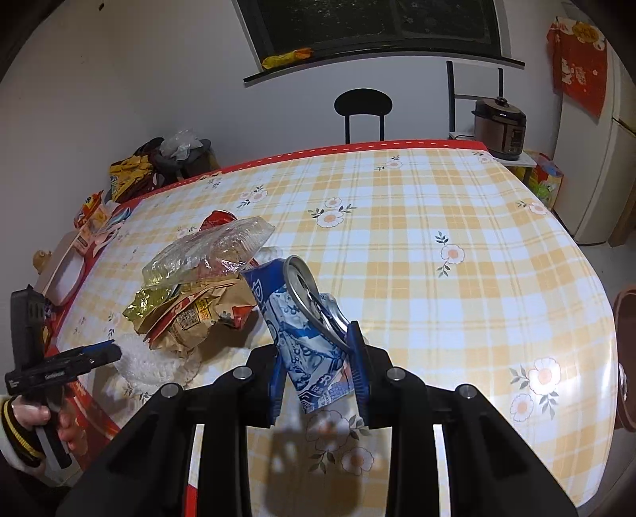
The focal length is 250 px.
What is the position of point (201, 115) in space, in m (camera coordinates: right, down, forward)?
(-0.663, -0.861, 1.105)

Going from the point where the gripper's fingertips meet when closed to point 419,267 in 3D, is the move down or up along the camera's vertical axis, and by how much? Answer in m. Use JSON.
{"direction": "up", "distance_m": 0.033}

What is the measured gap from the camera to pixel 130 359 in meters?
0.210

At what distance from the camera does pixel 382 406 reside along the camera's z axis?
64 mm

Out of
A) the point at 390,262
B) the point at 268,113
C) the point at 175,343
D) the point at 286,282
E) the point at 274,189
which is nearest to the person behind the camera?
the point at 286,282

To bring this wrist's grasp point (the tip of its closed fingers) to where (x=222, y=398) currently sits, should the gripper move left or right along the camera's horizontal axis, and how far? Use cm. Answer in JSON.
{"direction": "left", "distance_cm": 3.0}

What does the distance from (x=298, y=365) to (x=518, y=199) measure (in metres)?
0.384

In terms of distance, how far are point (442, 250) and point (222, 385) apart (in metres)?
0.275

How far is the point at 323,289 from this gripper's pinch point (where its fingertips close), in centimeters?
14.8

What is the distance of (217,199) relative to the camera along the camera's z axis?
49.7 cm

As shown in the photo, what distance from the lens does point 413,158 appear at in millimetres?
411

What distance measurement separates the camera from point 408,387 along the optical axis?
0.067 m

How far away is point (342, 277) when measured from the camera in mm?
282

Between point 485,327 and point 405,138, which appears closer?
point 485,327

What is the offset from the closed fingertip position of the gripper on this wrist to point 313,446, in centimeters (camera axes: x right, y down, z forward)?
(-0.3, 12.3, 4.2)

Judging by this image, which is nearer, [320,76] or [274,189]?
[274,189]

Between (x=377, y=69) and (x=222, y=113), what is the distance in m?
0.863

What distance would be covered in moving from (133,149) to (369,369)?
1693 millimetres

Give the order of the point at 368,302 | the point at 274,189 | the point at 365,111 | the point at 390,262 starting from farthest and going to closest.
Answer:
the point at 365,111 > the point at 274,189 > the point at 390,262 > the point at 368,302

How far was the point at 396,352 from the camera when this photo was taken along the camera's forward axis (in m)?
0.210

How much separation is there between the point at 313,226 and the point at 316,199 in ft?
0.225

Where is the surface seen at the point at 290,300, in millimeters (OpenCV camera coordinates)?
(-11, 14, 98)

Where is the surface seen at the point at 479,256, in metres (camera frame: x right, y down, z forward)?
(0.196, -0.010, 0.246)

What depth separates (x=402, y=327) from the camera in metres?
0.224

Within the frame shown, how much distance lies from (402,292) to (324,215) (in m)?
0.172

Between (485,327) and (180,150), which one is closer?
(485,327)

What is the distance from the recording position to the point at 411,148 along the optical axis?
17.29 inches
